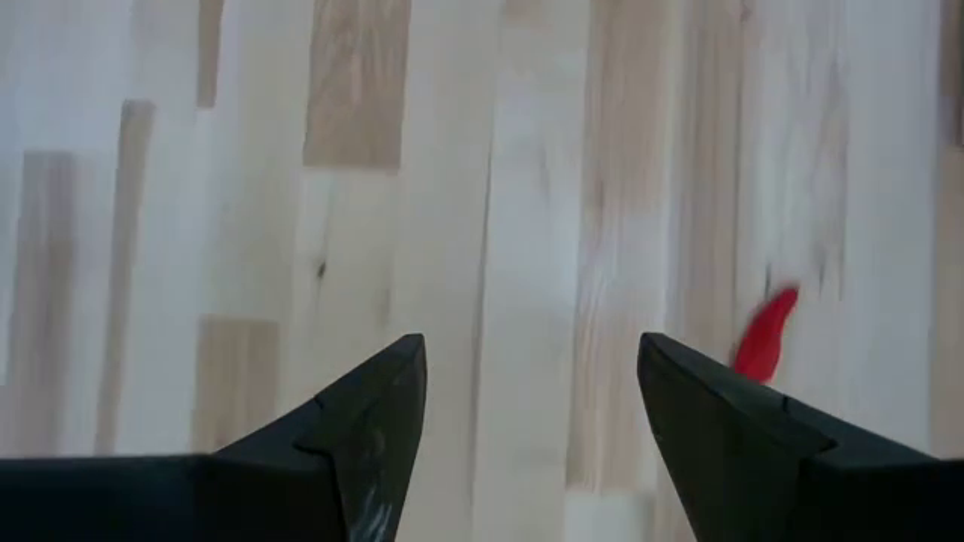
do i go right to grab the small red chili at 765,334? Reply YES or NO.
YES.

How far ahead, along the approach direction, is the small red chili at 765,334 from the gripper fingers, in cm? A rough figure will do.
Around 11 cm forward.

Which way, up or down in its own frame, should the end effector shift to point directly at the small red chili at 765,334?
It's down.

